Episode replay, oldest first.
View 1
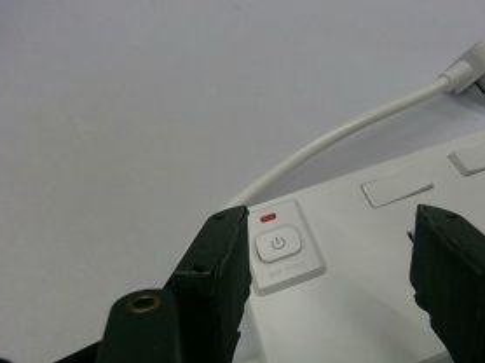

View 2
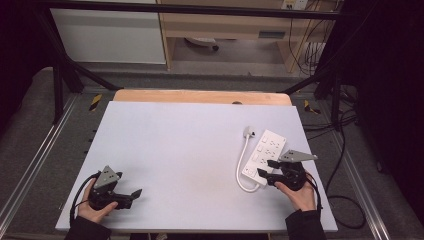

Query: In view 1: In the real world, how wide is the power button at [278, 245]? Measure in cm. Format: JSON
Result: {"estimate_cm": 1.2}
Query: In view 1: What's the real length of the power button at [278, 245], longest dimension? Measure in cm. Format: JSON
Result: {"estimate_cm": 1.8}
